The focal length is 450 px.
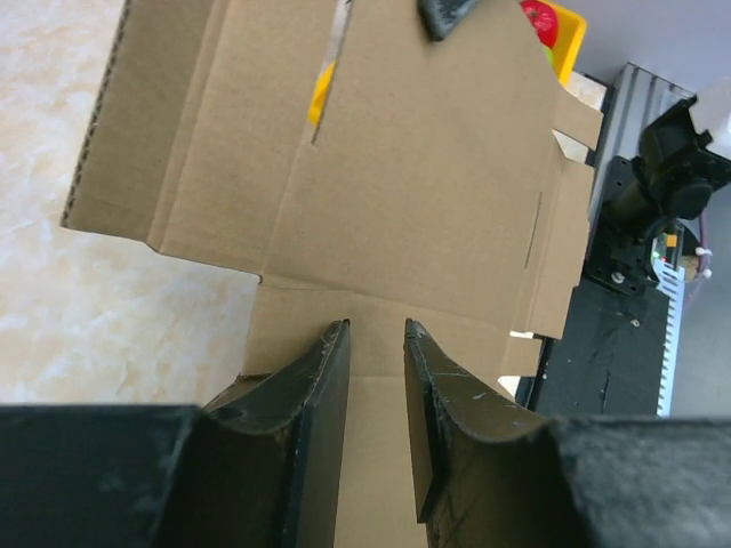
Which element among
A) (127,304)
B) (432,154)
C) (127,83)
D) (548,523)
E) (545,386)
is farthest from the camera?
(545,386)

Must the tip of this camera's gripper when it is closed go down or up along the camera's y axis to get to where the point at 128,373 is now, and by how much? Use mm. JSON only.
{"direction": "down", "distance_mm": 62}

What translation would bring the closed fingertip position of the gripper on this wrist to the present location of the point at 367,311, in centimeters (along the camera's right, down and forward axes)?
(-0.2, -0.6, 1.1)

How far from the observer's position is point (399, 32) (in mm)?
145

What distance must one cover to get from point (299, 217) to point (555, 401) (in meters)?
0.370

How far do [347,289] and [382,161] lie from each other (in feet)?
0.146

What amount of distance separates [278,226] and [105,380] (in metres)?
0.314

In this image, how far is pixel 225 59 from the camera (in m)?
0.102

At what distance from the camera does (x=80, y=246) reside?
1.312 feet

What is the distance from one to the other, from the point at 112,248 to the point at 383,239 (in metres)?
0.344

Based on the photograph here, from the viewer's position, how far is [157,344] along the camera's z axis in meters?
0.375

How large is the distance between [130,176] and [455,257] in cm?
14.1

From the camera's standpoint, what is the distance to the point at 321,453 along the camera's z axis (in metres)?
0.077

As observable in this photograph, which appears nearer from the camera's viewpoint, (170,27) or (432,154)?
(170,27)

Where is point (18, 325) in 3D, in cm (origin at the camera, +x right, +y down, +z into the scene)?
(-28.9, 4.2, 36.1)

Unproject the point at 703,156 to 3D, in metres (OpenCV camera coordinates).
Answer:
(0.290, -0.103, 0.386)

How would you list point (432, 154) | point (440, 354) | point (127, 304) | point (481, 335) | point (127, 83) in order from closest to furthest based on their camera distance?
point (127, 83)
point (440, 354)
point (432, 154)
point (481, 335)
point (127, 304)

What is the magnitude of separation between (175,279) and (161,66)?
0.343 meters

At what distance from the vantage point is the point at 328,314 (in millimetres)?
146

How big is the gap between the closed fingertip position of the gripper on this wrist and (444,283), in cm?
6.0

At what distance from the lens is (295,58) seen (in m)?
0.116

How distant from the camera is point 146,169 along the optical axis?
0.094 meters

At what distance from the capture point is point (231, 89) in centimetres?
10.5

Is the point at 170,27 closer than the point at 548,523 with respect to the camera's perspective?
No

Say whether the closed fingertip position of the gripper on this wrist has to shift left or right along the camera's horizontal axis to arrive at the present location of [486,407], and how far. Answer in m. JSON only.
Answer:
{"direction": "right", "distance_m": 0.019}

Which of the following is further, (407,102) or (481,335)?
(481,335)

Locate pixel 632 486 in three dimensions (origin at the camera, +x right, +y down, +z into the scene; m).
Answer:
(0.018, 0.015, 0.030)
